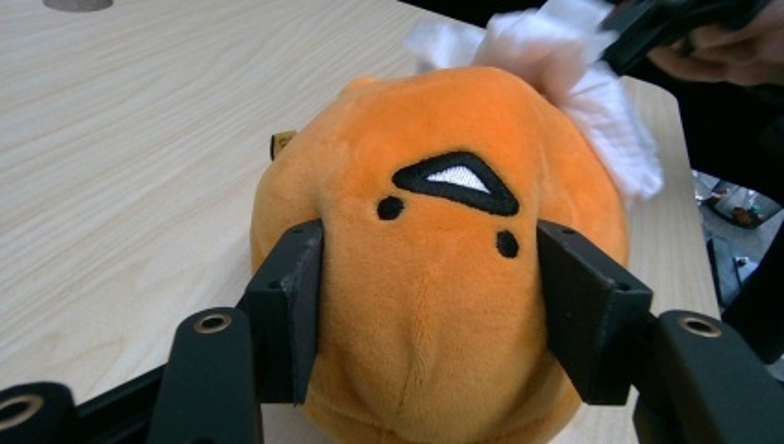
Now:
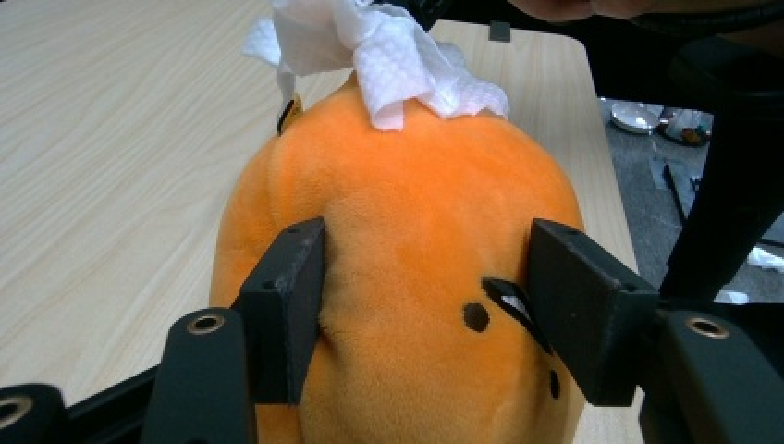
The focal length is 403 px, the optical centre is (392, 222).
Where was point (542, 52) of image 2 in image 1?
[635, 97]
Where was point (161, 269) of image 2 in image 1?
hidden
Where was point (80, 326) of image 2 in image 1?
[204, 247]
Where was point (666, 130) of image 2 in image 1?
[717, 204]
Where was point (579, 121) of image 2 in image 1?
[668, 168]
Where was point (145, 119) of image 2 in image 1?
[265, 80]
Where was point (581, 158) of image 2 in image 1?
[669, 202]
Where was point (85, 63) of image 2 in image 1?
[214, 21]
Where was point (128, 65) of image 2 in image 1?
[251, 30]
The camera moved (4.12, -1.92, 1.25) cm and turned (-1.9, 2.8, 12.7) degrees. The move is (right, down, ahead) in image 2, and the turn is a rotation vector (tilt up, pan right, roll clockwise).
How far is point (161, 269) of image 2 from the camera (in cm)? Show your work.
Match in image 1: hidden, so can't triangulate
Estimated depth ≈ 19.2 cm
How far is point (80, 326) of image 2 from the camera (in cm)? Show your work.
Match in image 1: (204, 247)
Lens distortion: small
Corrected for the turn = (204, 247) rotated by (1.9, -2.8, -12.7) degrees = (189, 278)
Parallax in x = 189 − 80 = 109 px
Pixels from centre = 189 − 392 = -203 px
Depth = (focal length × move right − pixels from centre × move ahead) ÷ parallax = (403 × 4.12 − (-203) × 1.25) ÷ 109 = (1660.36 − (-253.75)) ÷ 109 = 1914.11 ÷ 109 = 17.6 cm
